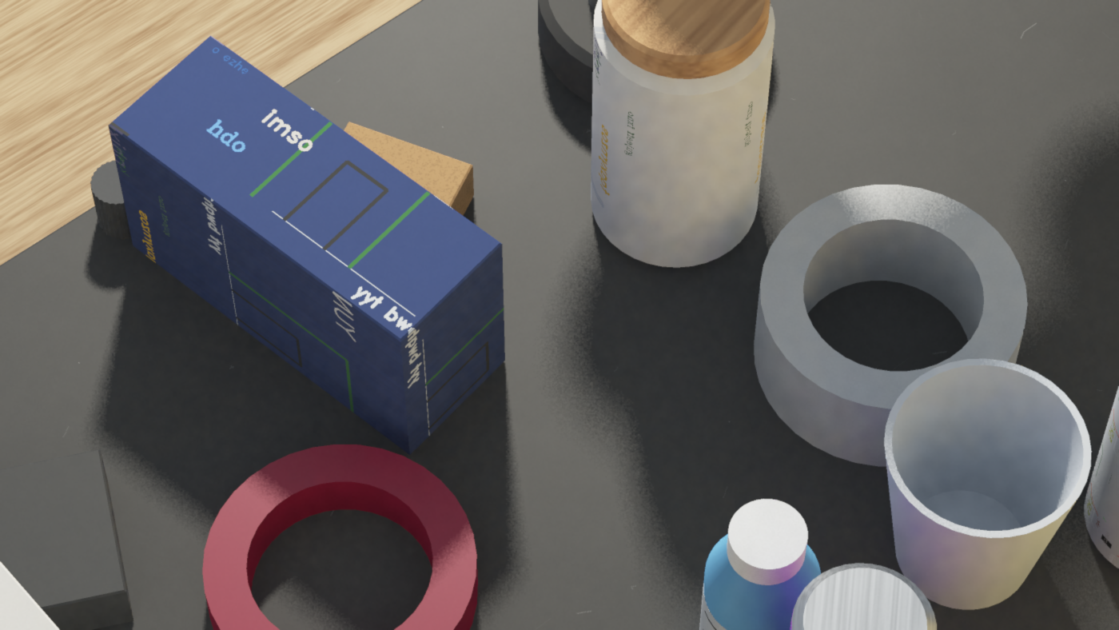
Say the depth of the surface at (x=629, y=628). approximately 127 cm
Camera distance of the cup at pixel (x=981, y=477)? approximately 129 cm
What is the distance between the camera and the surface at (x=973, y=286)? approximately 132 cm
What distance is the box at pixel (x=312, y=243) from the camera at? approximately 126 cm
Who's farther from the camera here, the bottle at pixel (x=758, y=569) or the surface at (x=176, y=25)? the surface at (x=176, y=25)
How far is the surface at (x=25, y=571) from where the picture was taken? approximately 126 cm
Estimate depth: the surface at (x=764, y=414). approximately 133 cm
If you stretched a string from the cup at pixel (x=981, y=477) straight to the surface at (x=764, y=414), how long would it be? approximately 10 cm
